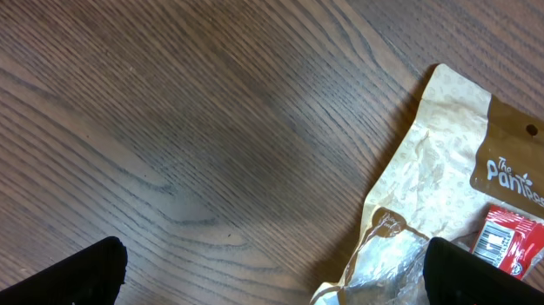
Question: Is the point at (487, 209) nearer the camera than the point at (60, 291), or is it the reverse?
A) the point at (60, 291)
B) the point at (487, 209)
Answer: A

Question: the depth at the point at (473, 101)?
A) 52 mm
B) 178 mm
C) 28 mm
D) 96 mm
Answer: B

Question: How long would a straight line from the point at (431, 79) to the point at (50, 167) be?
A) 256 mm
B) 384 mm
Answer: A

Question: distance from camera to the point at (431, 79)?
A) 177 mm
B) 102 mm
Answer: A

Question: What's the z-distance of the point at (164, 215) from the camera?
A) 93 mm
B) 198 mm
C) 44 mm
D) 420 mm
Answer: B

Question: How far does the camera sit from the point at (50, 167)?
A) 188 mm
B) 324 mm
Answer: A

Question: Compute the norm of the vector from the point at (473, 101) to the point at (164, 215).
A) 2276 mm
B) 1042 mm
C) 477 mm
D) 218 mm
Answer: D

